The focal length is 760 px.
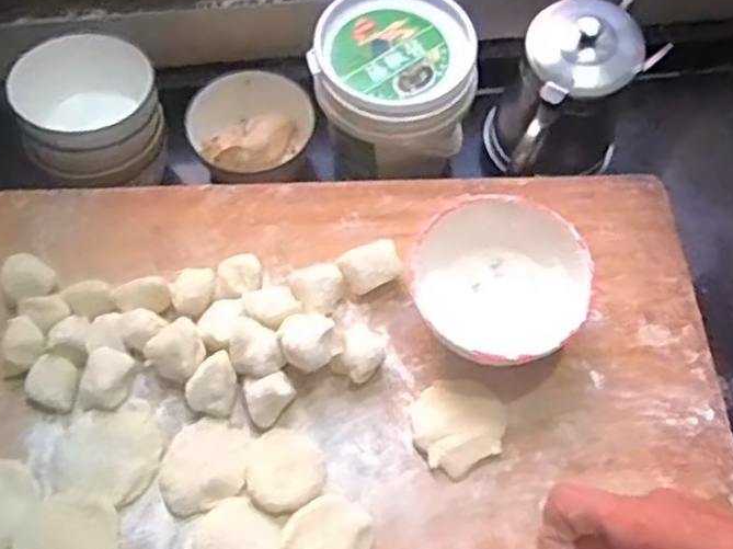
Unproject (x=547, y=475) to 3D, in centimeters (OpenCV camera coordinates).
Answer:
(11.2, 12.4, 47.3)

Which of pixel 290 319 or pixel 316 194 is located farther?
pixel 316 194

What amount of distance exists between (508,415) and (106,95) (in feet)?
1.32

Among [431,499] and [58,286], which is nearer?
[431,499]

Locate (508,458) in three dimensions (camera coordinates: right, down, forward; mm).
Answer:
(89, 115, 476)

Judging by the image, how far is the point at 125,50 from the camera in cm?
62.6

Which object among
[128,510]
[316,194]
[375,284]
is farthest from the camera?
[316,194]

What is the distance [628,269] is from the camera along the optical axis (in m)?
0.55

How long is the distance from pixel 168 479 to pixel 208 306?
0.12 meters

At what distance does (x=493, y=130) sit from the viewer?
2.260 ft

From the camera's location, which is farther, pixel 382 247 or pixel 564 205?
pixel 564 205

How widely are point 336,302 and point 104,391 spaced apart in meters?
0.16

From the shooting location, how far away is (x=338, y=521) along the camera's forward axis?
0.46 m

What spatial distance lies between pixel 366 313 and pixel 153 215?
17.9 cm

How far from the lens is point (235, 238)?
1.821ft

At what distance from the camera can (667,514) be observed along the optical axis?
35.3cm

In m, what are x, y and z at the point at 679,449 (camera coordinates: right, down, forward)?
(0.199, 0.112, 0.486)

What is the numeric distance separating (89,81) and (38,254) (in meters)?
0.15

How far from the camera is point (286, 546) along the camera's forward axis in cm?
45.2

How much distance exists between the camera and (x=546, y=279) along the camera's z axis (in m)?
0.51

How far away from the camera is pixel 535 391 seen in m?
0.50

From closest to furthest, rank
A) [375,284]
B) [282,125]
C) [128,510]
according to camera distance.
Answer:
[128,510] → [375,284] → [282,125]

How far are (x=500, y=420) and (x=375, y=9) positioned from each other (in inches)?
13.44
